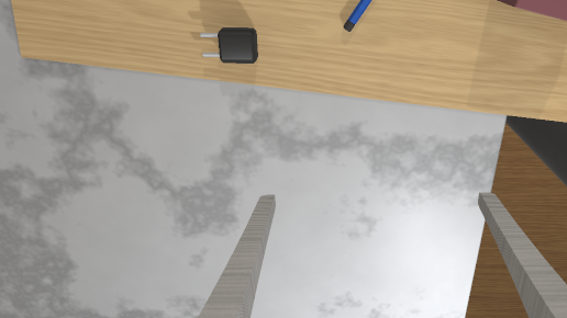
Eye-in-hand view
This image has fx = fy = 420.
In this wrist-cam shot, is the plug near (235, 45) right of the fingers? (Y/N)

N

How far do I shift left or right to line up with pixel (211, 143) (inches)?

6.1 inches left, approximately.

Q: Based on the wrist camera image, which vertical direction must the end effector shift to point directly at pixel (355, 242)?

Go down.

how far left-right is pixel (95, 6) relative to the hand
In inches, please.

Roughly 9.5 inches left.

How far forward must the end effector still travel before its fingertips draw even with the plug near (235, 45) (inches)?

Still 10.9 inches.

